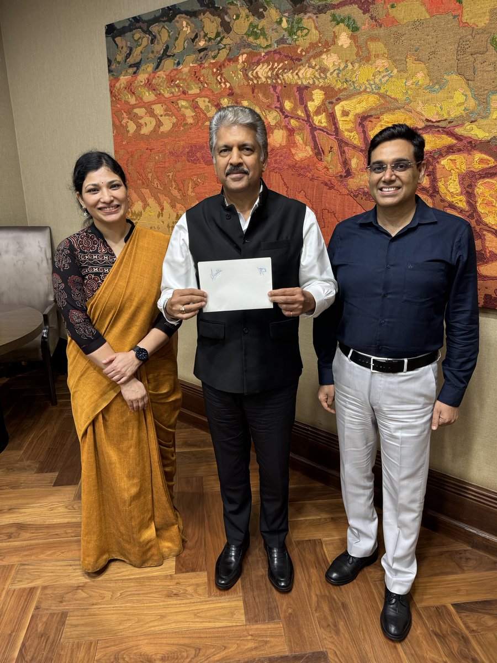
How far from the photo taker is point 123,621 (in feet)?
5.42

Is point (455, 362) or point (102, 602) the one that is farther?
point (102, 602)

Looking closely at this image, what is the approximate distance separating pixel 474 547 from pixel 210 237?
1675 millimetres

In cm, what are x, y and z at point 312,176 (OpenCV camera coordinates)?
(29, -70, 211)

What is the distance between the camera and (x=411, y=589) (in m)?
1.76

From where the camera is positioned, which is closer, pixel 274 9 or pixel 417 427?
pixel 417 427

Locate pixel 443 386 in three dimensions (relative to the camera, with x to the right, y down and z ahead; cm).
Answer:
(62, 17, 149)

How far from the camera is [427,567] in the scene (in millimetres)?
1867

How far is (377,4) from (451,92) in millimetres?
453

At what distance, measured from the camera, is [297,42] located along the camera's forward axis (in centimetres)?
200

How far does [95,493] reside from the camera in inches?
71.6

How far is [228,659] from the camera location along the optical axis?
59.2 inches

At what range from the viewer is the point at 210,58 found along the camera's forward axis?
2.35m

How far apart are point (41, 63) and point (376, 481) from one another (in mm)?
3500

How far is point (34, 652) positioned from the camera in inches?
60.6

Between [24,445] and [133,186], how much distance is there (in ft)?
5.56

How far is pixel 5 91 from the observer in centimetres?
361

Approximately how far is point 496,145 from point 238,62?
1267 millimetres

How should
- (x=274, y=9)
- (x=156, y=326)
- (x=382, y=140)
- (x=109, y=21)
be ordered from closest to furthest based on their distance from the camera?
(x=382, y=140) → (x=156, y=326) → (x=274, y=9) → (x=109, y=21)

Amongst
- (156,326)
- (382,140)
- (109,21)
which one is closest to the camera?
(382,140)

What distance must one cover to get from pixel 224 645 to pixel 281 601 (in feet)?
0.85

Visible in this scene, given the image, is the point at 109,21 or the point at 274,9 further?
the point at 109,21

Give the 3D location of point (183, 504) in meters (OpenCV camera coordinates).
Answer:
(-0.32, 0.83, 2.26)
